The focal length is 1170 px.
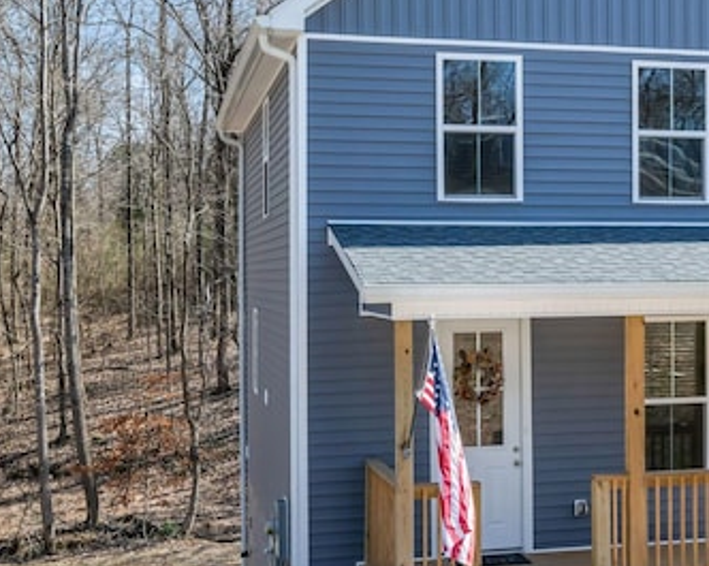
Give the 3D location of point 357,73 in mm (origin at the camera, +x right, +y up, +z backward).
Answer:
(30, 1915, -10705)

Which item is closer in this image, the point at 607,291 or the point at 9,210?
the point at 607,291

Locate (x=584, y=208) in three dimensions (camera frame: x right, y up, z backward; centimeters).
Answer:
(222, 72, -1119)

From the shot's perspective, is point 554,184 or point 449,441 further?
point 554,184

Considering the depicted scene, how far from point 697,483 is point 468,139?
12.3 ft

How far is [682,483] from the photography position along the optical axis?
9741 millimetres

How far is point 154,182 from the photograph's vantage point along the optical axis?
29.4m

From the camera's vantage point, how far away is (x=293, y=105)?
1064 cm

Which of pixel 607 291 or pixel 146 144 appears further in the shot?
pixel 146 144

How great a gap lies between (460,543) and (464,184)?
3617mm

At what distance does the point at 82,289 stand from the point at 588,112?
75.9ft

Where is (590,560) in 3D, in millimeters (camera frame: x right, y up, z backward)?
(2122, -2496, -10520)

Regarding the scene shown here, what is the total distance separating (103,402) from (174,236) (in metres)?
4.05

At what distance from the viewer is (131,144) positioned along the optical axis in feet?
101

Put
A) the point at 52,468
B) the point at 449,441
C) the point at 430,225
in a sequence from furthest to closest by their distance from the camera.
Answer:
the point at 52,468 > the point at 430,225 > the point at 449,441

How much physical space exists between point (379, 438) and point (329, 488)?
0.61 meters

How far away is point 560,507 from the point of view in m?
11.0

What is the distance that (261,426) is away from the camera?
14.1m

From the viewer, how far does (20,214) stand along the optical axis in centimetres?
2875

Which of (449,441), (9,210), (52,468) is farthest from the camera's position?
(9,210)

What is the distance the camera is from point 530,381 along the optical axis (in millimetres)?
10978

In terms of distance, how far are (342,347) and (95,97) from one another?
17.1 meters

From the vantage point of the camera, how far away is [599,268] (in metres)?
9.76
